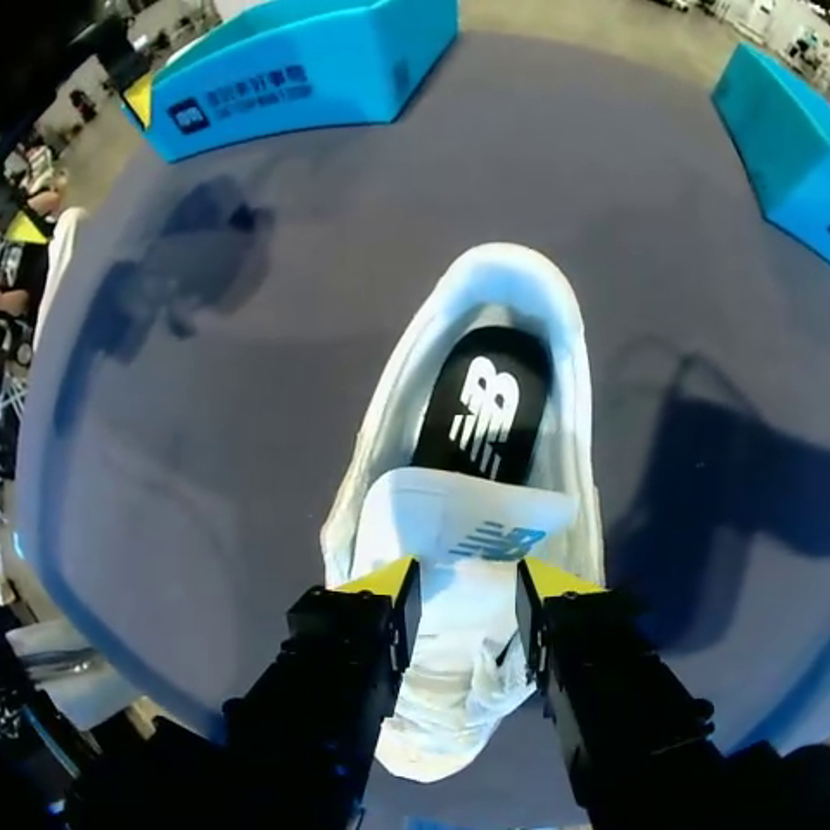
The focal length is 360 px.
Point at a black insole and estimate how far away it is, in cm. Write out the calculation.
Position in the image: (474, 440)
Edges: (432, 389), (539, 417)
Size in the image = sqrt((539 - 432)**2 + (417 - 389)**2) = 111 px
True size ~ 4.5 cm
Distance = focal length * true size / size in the image = 360 * 4.5 / 111 = 14.6 cm
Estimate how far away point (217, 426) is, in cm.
22.3
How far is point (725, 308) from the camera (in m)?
0.23
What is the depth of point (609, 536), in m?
0.21
